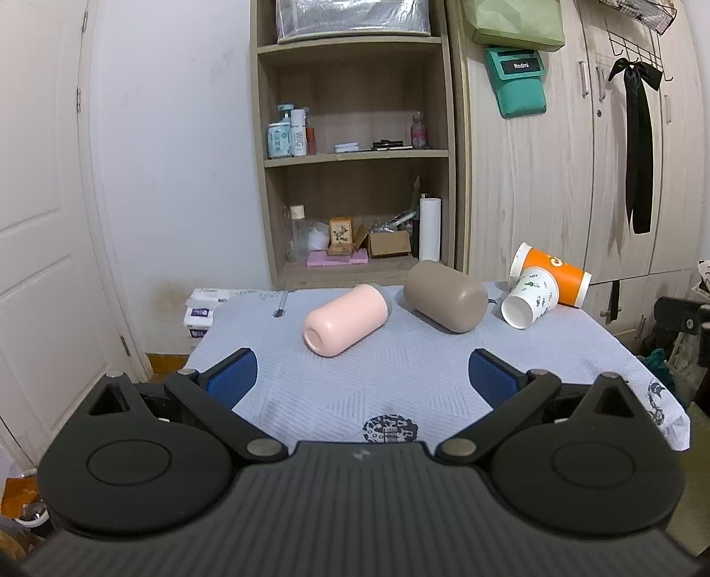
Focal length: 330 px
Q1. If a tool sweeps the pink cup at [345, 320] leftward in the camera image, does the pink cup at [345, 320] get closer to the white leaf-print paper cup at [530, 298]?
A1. no

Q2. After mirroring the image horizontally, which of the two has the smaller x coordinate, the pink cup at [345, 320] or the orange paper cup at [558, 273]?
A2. the orange paper cup

